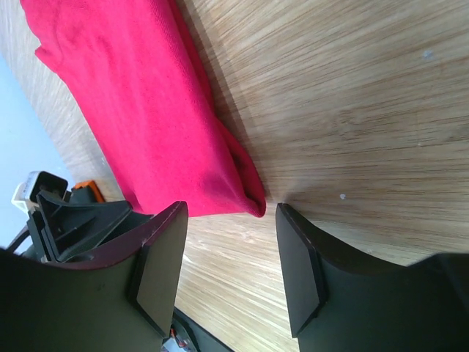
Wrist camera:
Prompt: how much to nudge the hand left or right for the cloth at (126, 59)
Answer in a sentence.
Response: The sideways correction needed to align the end effector with the cloth at (126, 59) is 2.5 inches to the left.

Prompt: How far must the end effector move forward until its tips are level with the cloth at (126, 59)? Answer in a sentence.
Response: In the pointing direction, the distance still to close between the jaws and the cloth at (126, 59) is 3.1 inches.

